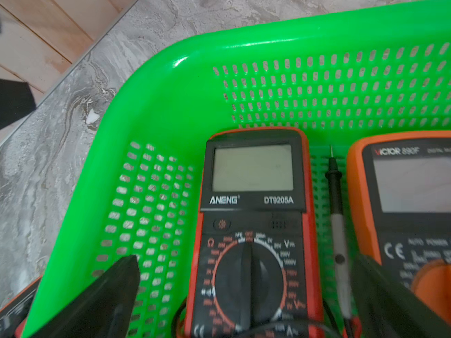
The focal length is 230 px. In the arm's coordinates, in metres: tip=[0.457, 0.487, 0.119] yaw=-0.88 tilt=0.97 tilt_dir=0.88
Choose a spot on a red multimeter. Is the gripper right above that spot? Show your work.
Red multimeter: at (254, 285)
Spot straight below the gripper: (272, 269)
Offset right in the picture: about -0.012 m
Offset up in the picture: about -0.008 m
Picture right, in the arm's axes = (cos(yaw), sin(yaw)) = (cos(-0.88), sin(-0.88)) = (0.637, -0.771)
Picture up, in the arm's axes = (-sin(yaw), cos(yaw)) = (0.771, 0.637)
Move = offset right * picture right + offset up * picture up = -0.012 * (0.637, -0.771) + (-0.008) * (0.771, 0.637) = (-0.014, 0.004) m
Target = tip + move = (0.457, 0.487) + (-0.014, 0.004) = (0.443, 0.491) m
Length of the move = sqrt((-0.014)^2 + 0.004^2) = 0.015 m
Lined up (within 0.02 m)? 0.015 < 0.02, so yes
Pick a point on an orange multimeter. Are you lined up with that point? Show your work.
Orange multimeter: at (437, 217)
Spot straight below the gripper: (272, 269)
Offset right in the picture: about 0.094 m
Offset up in the picture: about 0.025 m
Picture right, in the arm's axes = (cos(yaw), sin(yaw)) = (cos(-0.88), sin(-0.88)) = (0.637, -0.771)
Picture up, in the arm's axes = (-sin(yaw), cos(yaw)) = (0.771, 0.637)
Move = offset right * picture right + offset up * picture up = 0.094 * (0.637, -0.771) + 0.025 * (0.771, 0.637) = (0.079, -0.057) m
Target = tip + move = (0.457, 0.487) + (0.079, -0.057) = (0.536, 0.430) m
Length of the move = sqrt(0.079^2 + (-0.057)^2) = 0.097 m
Lined up (within 0.02 m)? 0.097 >= 0.02, so no
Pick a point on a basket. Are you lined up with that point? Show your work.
Basket: at (443, 63)
Spot straight below the gripper: (272, 269)
Offset right in the picture: about 0.110 m
Offset up in the picture: about 0.101 m
Picture right, in the arm's axes = (cos(yaw), sin(yaw)) = (cos(-0.88), sin(-0.88)) = (0.637, -0.771)
Picture up, in the arm's axes = (-sin(yaw), cos(yaw)) = (0.771, 0.637)
Move = offset right * picture right + offset up * picture up = 0.110 * (0.637, -0.771) + 0.101 * (0.771, 0.637) = (0.148, -0.020) m
Target = tip + move = (0.457, 0.487) + (0.148, -0.020) = (0.605, 0.467) m
Length of the move = sqrt(0.148^2 + (-0.020)^2) = 0.149 m
Lined up (within 0.02 m)? 0.149 >= 0.02, so no
